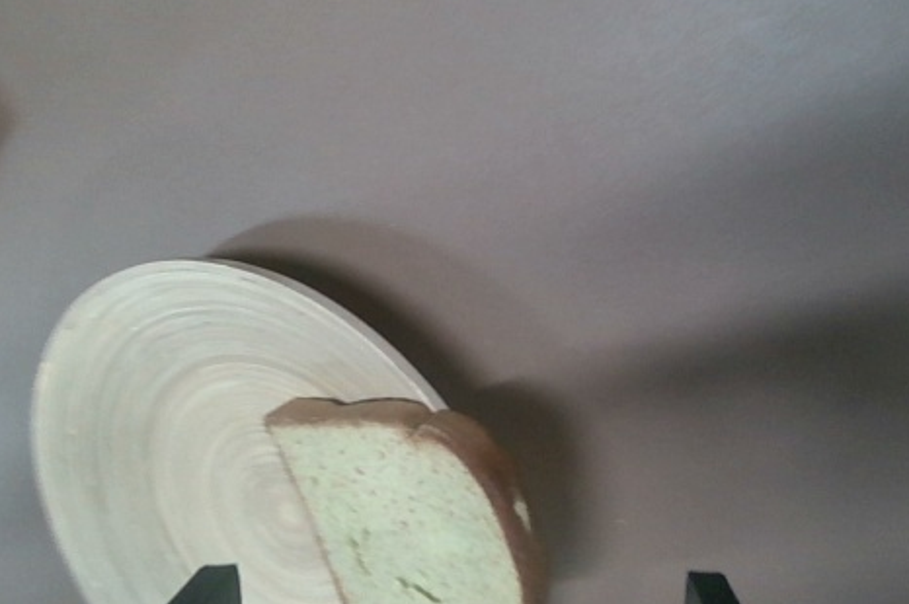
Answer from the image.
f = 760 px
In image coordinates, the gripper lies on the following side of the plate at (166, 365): right.
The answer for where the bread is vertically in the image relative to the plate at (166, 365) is down.
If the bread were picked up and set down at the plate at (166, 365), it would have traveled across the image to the left.
